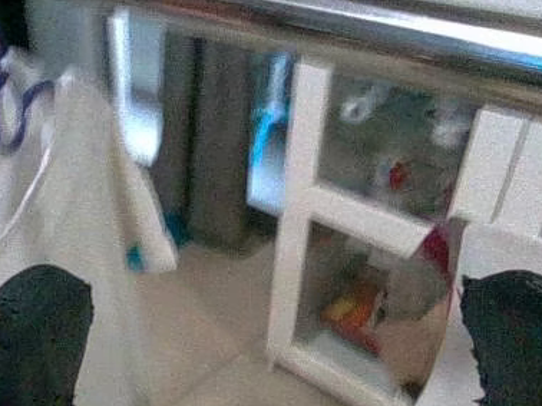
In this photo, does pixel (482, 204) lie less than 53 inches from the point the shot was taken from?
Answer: Yes.
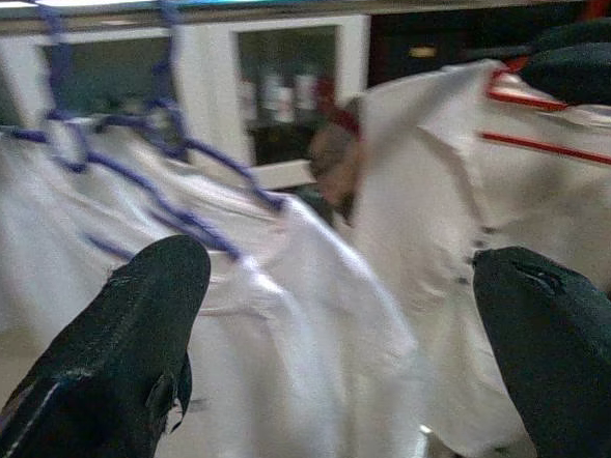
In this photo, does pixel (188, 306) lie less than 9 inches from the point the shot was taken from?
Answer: Yes.
